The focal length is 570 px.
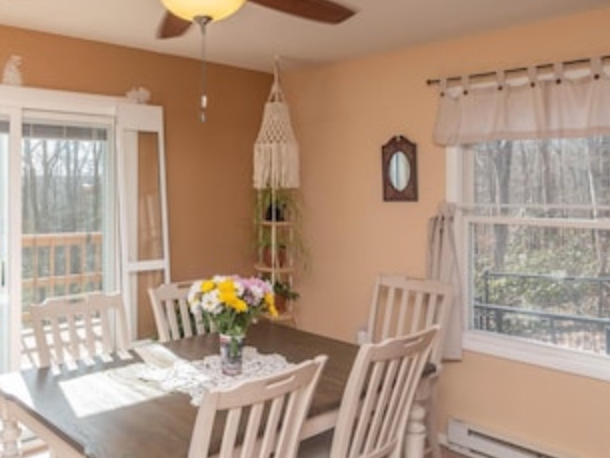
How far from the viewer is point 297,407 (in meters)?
1.76

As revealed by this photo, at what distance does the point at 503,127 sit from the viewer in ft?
11.1

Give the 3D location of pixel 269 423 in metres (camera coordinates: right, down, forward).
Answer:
(-0.12, 0.55, 1.68)

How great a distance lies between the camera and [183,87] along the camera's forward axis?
3808 millimetres

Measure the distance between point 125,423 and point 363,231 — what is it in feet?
8.29

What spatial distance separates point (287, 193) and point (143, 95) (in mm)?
1225

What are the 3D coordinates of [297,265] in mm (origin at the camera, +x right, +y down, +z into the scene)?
(-96, 262, 4380)

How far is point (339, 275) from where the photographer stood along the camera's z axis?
4191 mm

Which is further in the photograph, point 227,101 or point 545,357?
point 227,101

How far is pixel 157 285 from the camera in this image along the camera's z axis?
364 cm

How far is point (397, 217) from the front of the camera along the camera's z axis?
3878 mm

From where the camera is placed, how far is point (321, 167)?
426 centimetres

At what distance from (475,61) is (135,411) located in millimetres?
2748

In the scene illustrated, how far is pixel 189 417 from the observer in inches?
73.7

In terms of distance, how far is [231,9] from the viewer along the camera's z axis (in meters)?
1.66

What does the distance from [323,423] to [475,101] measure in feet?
7.12

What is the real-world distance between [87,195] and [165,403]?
5.88 feet

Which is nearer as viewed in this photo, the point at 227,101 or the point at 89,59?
the point at 89,59

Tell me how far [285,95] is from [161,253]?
5.39 ft

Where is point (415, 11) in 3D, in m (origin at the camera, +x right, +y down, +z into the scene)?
(0.53, -1.11, 2.98)
